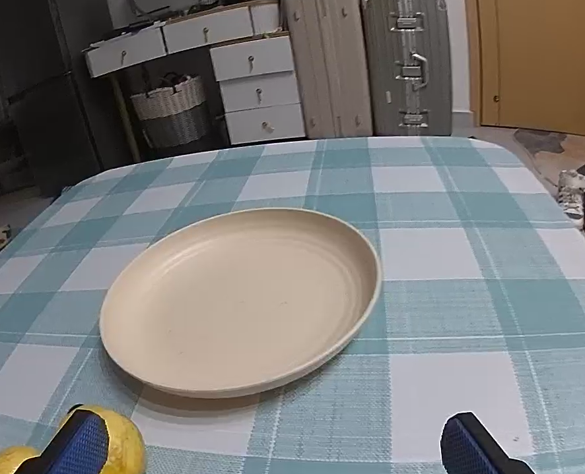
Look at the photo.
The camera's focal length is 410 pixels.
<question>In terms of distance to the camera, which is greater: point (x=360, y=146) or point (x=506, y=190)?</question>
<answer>point (x=360, y=146)</answer>
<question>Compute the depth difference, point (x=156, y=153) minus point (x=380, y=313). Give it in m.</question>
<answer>1.65</answer>
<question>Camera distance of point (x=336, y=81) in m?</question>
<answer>1.62</answer>
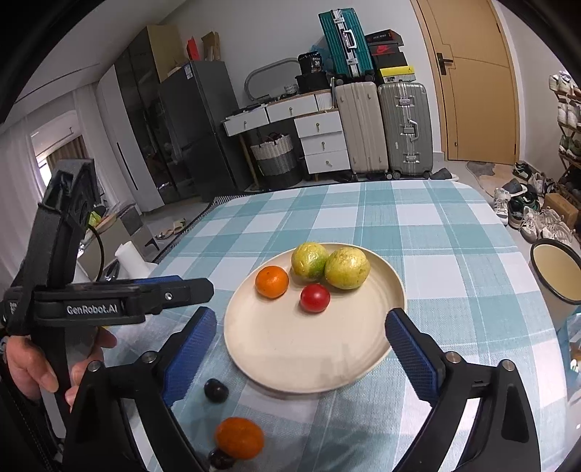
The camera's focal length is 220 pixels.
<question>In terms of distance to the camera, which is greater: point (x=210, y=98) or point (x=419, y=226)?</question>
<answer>point (x=210, y=98)</answer>
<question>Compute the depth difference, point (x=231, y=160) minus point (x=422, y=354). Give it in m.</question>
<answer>1.79</answer>
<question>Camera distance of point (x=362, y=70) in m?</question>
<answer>1.12</answer>
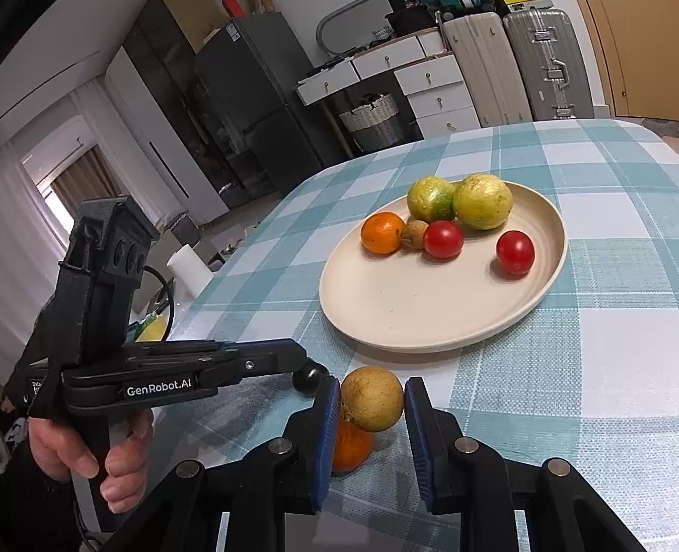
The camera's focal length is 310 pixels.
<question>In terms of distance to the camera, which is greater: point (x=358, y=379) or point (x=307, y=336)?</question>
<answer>point (x=307, y=336)</answer>
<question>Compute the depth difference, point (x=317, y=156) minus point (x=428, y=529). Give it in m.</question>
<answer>1.89</answer>
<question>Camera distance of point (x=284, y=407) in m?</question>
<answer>0.21</answer>
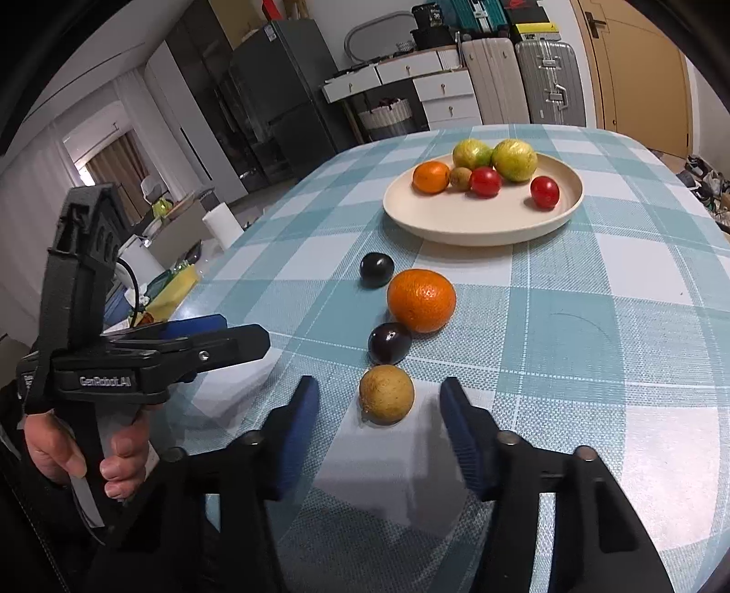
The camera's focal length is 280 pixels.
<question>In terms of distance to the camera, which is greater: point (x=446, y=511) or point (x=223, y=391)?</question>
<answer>point (x=223, y=391)</answer>
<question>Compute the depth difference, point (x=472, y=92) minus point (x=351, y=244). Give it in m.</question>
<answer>0.89</answer>
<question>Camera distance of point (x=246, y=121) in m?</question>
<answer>1.87</answer>
